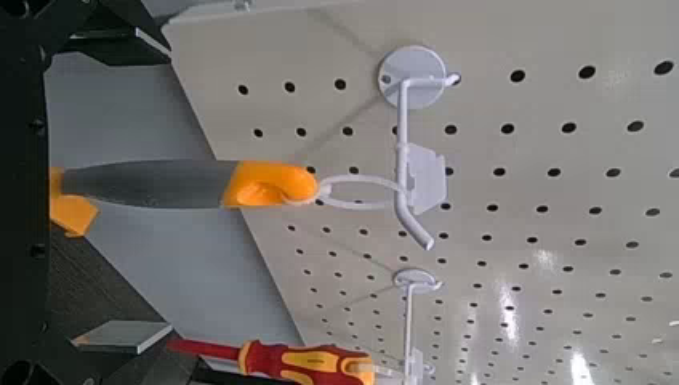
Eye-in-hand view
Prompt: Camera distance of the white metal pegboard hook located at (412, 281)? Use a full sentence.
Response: In this image, the depth of the white metal pegboard hook located at (412, 281) is roughly 0.286 metres.

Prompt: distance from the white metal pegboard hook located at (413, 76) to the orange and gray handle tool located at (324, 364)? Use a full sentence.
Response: Between the white metal pegboard hook located at (413, 76) and the orange and gray handle tool located at (324, 364), the distance is 0.193 metres.

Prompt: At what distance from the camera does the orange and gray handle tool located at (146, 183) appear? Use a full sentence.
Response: In this image, the depth of the orange and gray handle tool located at (146, 183) is roughly 0.127 metres.

